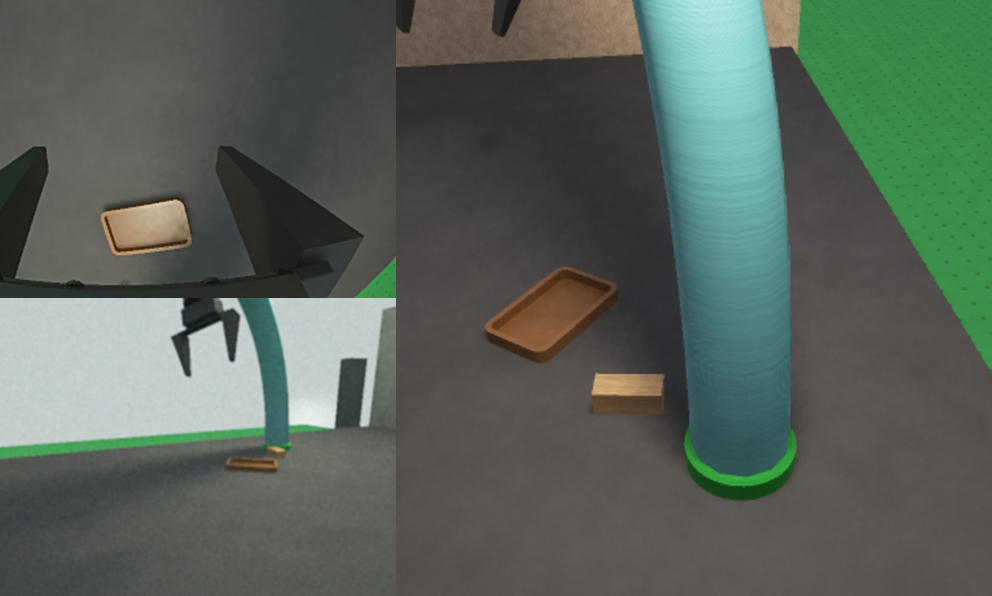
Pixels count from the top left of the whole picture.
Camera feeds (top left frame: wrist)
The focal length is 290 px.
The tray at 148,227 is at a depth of 43 centimeters.
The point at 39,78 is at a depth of 38 centimeters.
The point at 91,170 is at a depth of 41 centimeters.
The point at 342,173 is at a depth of 41 centimeters.
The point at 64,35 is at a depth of 37 centimeters.
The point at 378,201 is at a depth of 42 centimeters.
